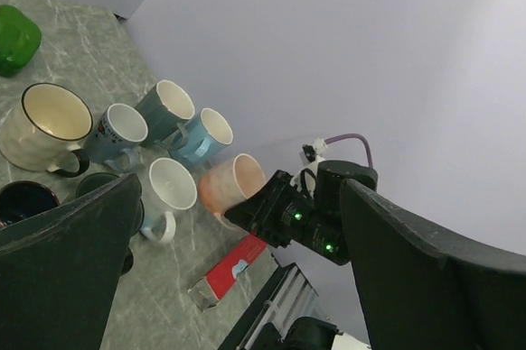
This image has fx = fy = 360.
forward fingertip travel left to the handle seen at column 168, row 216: 15.3 cm.
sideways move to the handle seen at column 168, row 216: Left by 11.4 cm.
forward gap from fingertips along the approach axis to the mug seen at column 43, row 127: 21.9 cm.
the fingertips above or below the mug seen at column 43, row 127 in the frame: Below.
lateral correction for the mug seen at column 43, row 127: Left.
